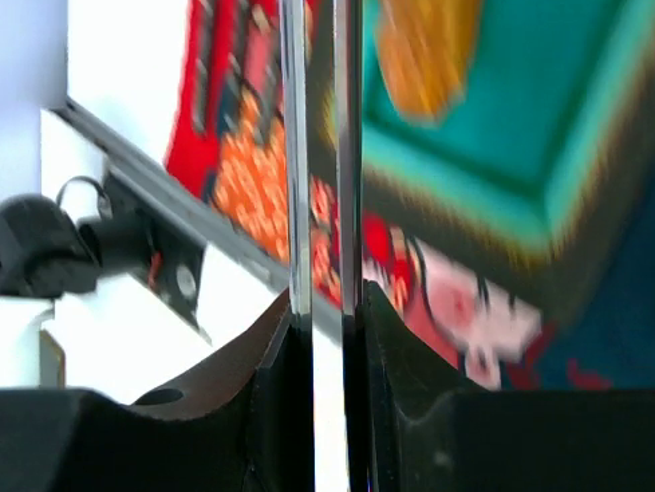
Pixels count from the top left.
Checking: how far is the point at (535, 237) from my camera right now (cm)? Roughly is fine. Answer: 25 cm.
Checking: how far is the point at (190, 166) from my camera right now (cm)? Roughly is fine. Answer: 46 cm.
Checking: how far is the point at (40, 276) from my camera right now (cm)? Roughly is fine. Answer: 45 cm.
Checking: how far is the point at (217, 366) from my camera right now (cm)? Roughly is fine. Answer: 9 cm.
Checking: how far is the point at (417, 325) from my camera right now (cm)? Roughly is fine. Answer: 32 cm.
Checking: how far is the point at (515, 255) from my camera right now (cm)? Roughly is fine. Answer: 25 cm.
